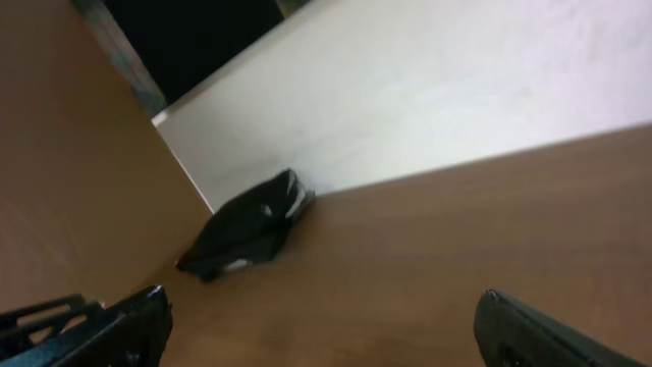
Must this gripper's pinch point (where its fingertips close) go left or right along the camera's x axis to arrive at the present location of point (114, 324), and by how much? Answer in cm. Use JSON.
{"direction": "left", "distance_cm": 4.4}

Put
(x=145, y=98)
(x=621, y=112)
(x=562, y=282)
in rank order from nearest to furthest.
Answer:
1. (x=562, y=282)
2. (x=621, y=112)
3. (x=145, y=98)

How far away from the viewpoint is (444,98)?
581mm

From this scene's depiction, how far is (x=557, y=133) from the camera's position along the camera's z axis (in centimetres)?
52.4

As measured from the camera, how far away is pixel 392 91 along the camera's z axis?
2.035ft

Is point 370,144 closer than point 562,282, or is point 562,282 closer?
point 562,282

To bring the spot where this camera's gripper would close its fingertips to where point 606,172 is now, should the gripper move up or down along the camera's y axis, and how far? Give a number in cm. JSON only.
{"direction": "up", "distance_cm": 4.7}

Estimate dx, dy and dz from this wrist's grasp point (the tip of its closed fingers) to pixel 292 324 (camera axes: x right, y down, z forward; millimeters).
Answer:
(-41, 158, 353)

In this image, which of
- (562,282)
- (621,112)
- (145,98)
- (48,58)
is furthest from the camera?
(145,98)

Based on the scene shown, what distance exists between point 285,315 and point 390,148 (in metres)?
0.387

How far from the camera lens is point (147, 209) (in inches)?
38.58

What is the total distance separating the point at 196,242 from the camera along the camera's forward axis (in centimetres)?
78.5

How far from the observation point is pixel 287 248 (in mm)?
664

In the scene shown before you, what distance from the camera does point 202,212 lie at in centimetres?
111.2

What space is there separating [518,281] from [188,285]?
0.656 meters

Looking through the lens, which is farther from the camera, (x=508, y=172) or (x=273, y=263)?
(x=273, y=263)

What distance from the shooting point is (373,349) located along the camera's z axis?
349mm

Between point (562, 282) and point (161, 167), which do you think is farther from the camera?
point (161, 167)

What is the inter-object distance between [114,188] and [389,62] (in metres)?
0.814

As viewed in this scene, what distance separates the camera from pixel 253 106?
0.806 meters

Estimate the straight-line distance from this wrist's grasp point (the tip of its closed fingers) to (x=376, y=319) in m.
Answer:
0.320

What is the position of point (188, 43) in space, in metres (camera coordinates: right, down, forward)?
(-0.341, -0.353, 0.835)

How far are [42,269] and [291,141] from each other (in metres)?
0.666

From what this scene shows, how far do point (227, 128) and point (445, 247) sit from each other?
2.158 feet

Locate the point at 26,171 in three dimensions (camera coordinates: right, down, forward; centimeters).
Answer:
(-70.8, -2.5, 78.2)

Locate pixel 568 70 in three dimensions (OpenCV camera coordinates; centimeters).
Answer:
(35.9, -16.3, 47.7)

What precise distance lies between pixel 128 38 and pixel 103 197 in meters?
0.455
